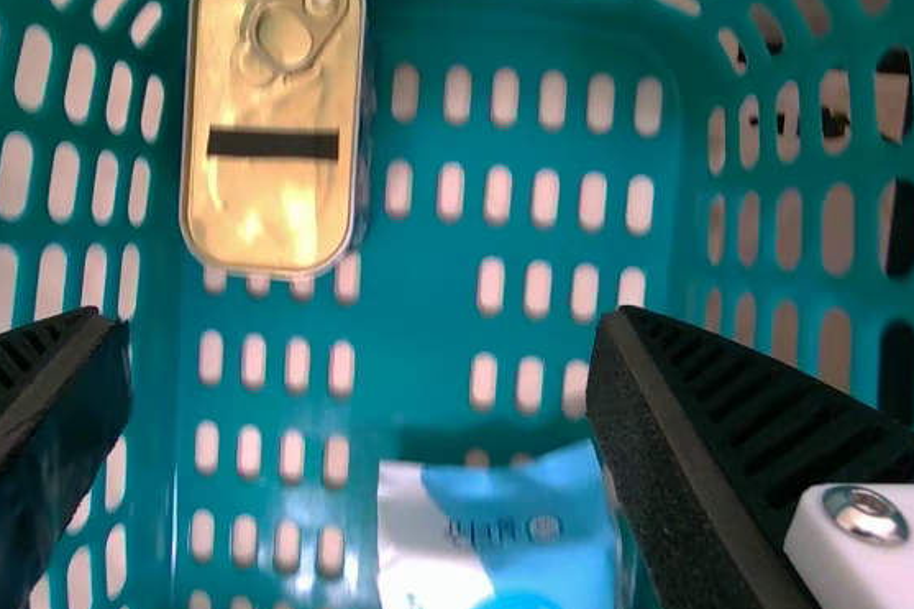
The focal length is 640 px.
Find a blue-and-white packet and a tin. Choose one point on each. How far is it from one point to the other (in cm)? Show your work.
Blue-and-white packet: at (502, 565), depth ≈ 20.6 cm
Tin: at (274, 114), depth ≈ 20.2 cm
Offset in the image plane ≈ 16.2 cm
Depth offset = 20.6 - 20.2 = 0.4 cm
Distance = sqrt(offset in the image plane^2 + depth offset^2) = sqrt(16.2^2 + 0.4^2) = 16.2 cm
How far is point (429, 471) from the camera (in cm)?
23.3
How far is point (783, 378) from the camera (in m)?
0.090
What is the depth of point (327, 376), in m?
0.255
